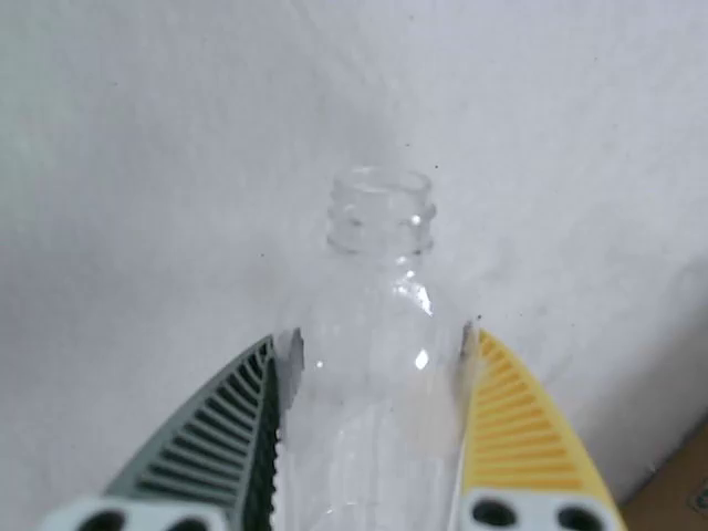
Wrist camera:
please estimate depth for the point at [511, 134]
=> approximately 17.1 cm
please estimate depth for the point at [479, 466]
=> approximately 9.1 cm
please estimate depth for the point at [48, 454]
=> approximately 16.7 cm
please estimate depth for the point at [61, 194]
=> approximately 15.8 cm
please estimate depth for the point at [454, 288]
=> approximately 17.5 cm
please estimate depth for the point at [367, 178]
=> approximately 16.8 cm
